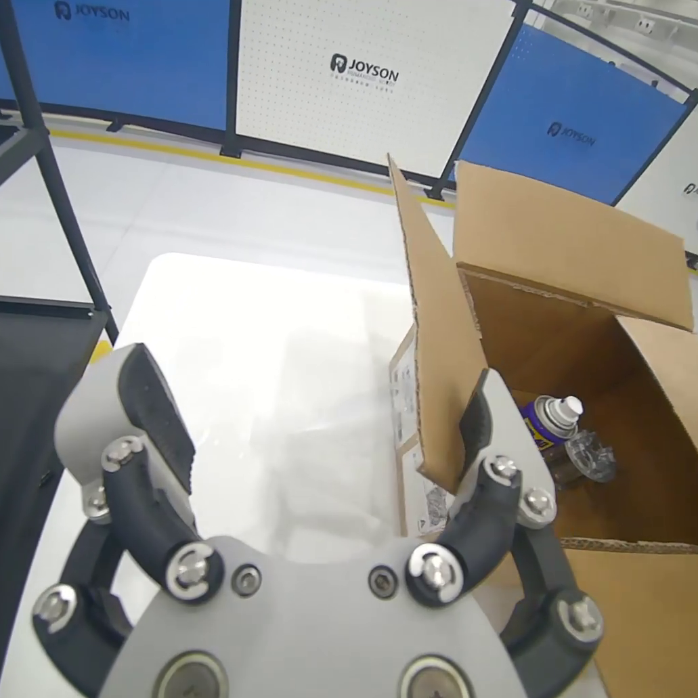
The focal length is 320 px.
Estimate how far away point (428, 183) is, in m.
2.40
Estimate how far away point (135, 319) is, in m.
0.39
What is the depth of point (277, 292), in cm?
46.0
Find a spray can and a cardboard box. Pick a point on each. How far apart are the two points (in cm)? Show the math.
Spray can: pixel (551, 419), depth ≈ 28.1 cm
Cardboard box: pixel (536, 294), depth ≈ 31.3 cm
Difference in the image plane ≈ 11.7 cm
Depth difference = 31.3 − 28.1 = 3.2 cm
Distance = √(difference in the image plane² + depth difference²) = √(11.7² + 3.2²) = 12.1 cm
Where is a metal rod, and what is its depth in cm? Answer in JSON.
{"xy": [518, 17], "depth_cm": 159.6}
